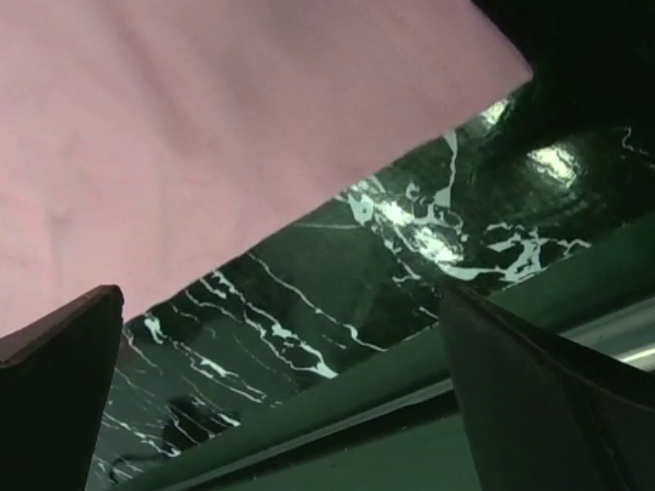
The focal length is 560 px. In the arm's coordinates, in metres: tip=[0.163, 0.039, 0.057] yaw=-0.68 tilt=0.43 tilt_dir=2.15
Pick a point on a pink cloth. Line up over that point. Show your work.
Pink cloth: pixel (97, 79)
Going straight down, the gripper lands at: (340, 190)
Offset right in the image ~ -0.087 m
Offset up in the image ~ 0.025 m
Image right, in the arm's axes = (cos(yaw), sin(yaw)) = (cos(-0.68), sin(-0.68)) = (0.778, -0.629)
Image up, in the arm's axes = (-sin(yaw), cos(yaw)) = (0.629, 0.778)
Move = offset right * image right + offset up * image up = -0.087 * (0.778, -0.629) + 0.025 * (0.629, 0.778) = (-0.052, 0.074) m
Goal = tip + move = (0.163, 0.039) + (-0.052, 0.074) = (0.111, 0.113) m
Distance to move = sqrt((-0.052)**2 + 0.074**2) = 0.090 m
Already lined up (within 0.02 m)? 0.090 >= 0.02, so no
